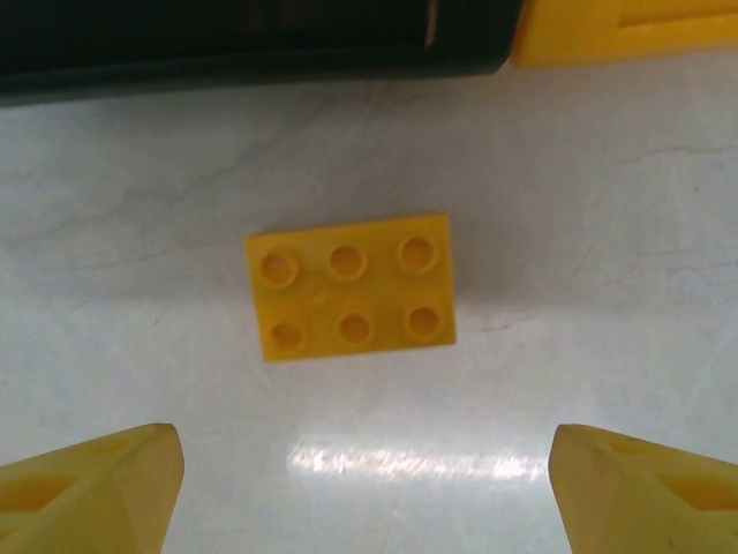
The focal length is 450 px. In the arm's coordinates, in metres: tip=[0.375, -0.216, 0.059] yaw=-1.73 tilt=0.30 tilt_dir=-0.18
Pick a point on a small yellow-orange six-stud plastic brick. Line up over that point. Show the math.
Small yellow-orange six-stud plastic brick: pixel (351, 287)
Spot straight below the gripper: (364, 378)
Offset right in the picture ≈ -0.003 m
Offset up in the picture ≈ 0.031 m
Picture right, in the arm's axes = (cos(yaw), sin(yaw)) = (cos(-1.73), sin(-1.73)) = (-0.159, -0.987)
Picture up, in the arm's axes = (-sin(yaw), cos(yaw)) = (0.987, -0.159)
Move = offset right × picture right + offset up × picture up = -0.003 × (-0.159, -0.987) + 0.031 × (0.987, -0.159) = (0.031, -0.002) m
New position = tip + move = (0.375, -0.216) + (0.031, -0.002) = (0.406, -0.218) m
Length of the move = √(0.031² + (-0.002)²) = 0.031 m
Lined up to begin with (within 0.02 m)? 0.031 ≥ 0.02, so no
